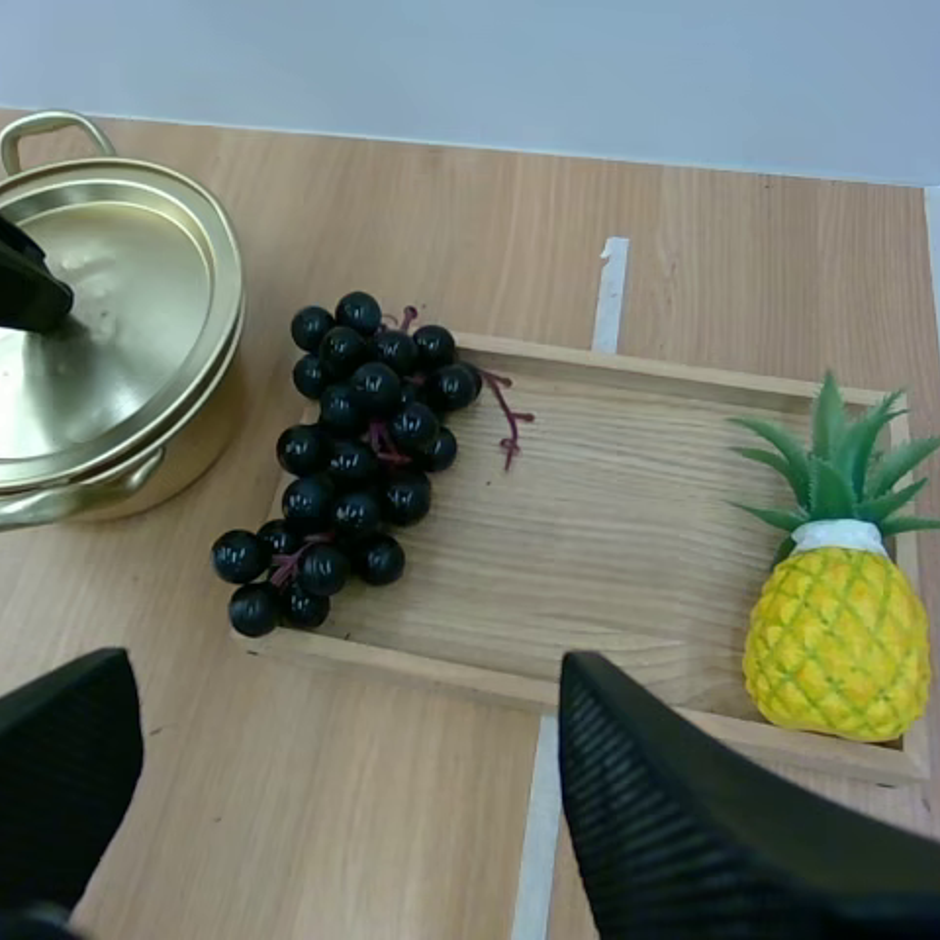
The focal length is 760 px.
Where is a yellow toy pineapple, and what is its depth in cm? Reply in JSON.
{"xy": [835, 664], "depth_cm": 24.3}
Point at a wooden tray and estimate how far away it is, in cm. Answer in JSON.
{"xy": [610, 547], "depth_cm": 32.4}
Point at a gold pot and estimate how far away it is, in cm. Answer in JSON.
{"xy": [87, 422], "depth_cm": 29.6}
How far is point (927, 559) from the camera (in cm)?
32.0
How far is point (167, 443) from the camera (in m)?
0.297
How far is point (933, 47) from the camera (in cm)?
34.1
